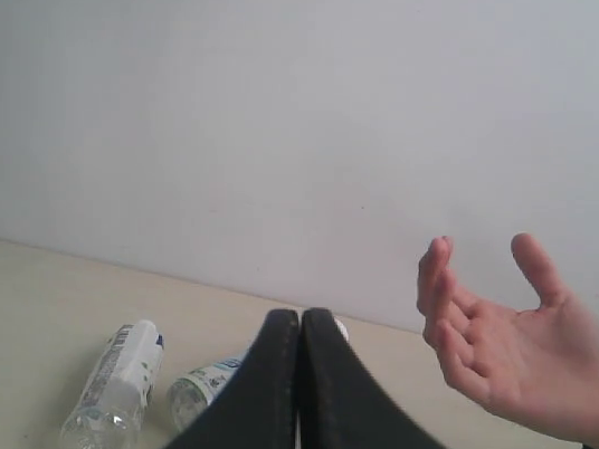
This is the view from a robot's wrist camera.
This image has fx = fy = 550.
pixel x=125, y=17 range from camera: 78.5 centimeters.
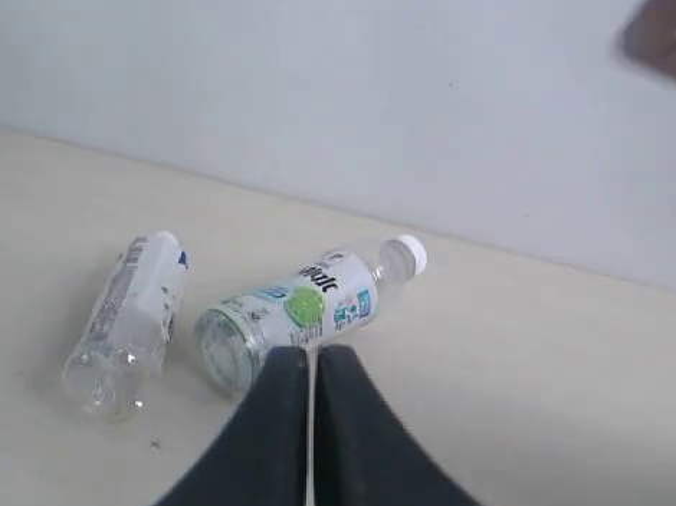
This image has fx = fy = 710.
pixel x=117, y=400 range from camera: 51.5 centimeters.
